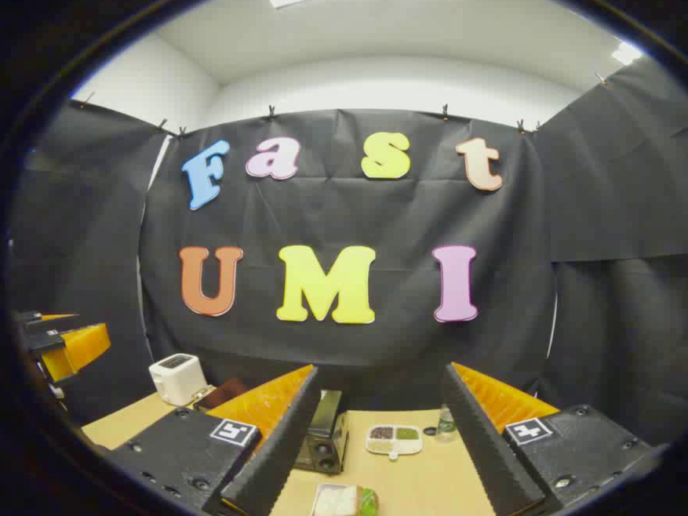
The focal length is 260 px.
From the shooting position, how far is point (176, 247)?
0.90 meters

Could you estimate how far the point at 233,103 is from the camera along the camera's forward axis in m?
1.02

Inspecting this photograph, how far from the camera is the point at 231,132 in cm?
95.5

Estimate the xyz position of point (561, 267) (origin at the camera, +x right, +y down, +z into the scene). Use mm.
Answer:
(785, 29, 664)

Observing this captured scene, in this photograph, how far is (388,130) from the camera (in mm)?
900

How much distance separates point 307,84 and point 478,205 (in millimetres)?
1126

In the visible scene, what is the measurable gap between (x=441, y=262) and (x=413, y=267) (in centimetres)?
9.8

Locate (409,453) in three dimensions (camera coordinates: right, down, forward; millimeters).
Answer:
(146, 568, 439)

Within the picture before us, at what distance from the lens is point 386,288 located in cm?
82.4

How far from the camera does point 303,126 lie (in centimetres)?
94.7

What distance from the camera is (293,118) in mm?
953

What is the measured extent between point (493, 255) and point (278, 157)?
0.92 meters

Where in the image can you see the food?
(344, 504)

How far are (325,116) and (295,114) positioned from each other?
0.14 metres

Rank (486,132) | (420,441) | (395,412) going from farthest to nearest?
(486,132) → (395,412) → (420,441)

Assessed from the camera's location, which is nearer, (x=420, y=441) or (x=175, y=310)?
(x=420, y=441)

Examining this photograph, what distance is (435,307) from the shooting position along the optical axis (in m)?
0.79

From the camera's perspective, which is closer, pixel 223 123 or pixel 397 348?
pixel 397 348
